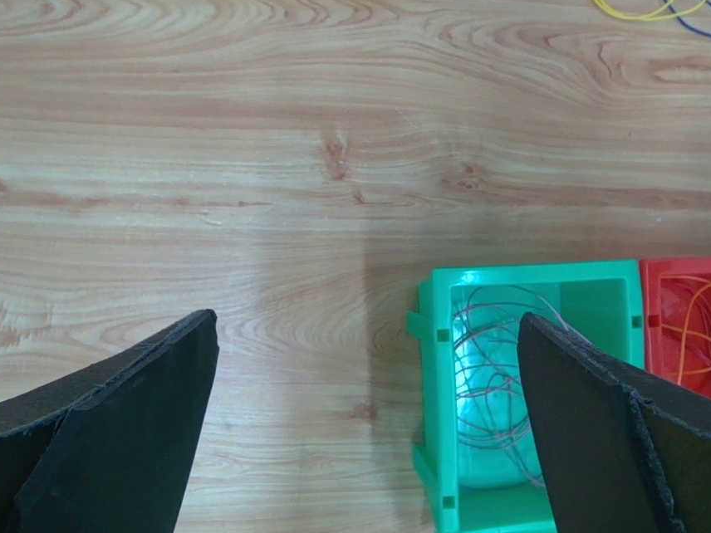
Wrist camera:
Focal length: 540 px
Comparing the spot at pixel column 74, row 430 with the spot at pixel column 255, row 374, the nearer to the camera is the spot at pixel column 74, row 430.
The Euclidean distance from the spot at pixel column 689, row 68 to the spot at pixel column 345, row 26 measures 25 cm.
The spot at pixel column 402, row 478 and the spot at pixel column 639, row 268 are 20 cm apart.
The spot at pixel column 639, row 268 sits 30 cm from the camera.
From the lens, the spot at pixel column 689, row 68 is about 38 cm away.
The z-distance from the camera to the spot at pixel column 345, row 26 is 36 cm.
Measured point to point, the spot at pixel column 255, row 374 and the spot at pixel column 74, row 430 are 28 cm apart.
